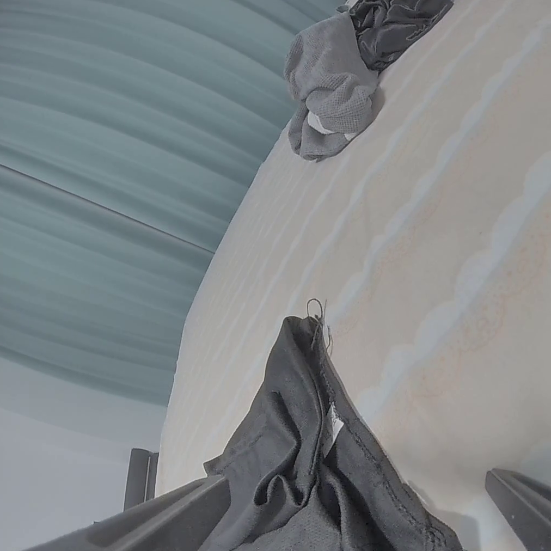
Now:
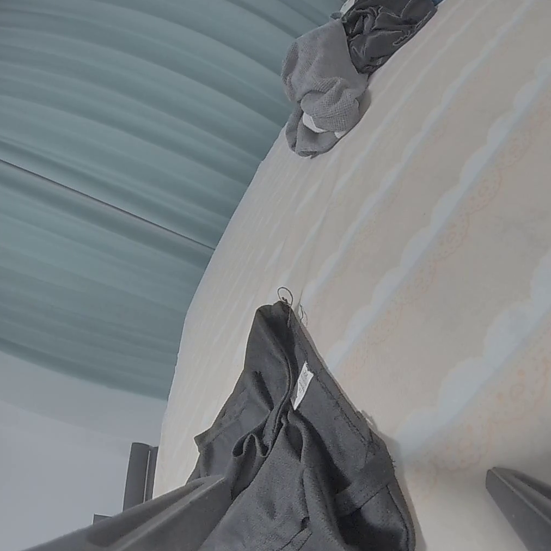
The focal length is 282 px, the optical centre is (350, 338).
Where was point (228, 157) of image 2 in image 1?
[227, 158]
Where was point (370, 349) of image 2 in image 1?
[418, 404]
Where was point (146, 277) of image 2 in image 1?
[143, 282]
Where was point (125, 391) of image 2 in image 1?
[124, 398]
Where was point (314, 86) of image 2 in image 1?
[321, 82]
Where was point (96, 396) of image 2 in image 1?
[95, 403]
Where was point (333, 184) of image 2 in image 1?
[349, 188]
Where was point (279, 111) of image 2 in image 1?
[280, 111]
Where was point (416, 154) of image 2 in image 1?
[458, 157]
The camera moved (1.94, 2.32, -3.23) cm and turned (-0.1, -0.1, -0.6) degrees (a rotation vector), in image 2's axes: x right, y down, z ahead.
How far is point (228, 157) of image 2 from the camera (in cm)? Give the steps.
Match in image 1: (227, 158)
Lens distortion: too large to triangulate
Estimated depth ≈ 123.5 cm
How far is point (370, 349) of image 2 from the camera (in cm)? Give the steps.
Match in image 1: (418, 404)
Lens distortion: small
Corrected for the turn = (418, 404) rotated by (0.1, 0.1, 0.6) degrees = (418, 404)
Shift in y = 404 − 349 = 55 px
Pixels from centre = 404 − 338 = 66 px
Depth = (focal length × move down − pixels from centre × move ahead) / shift = (282 × 2.32 − 66 × (-3.23)) / 55 = (654.24 − (-213.18)) / 55 = 867.42 / 55 = 15.8 cm
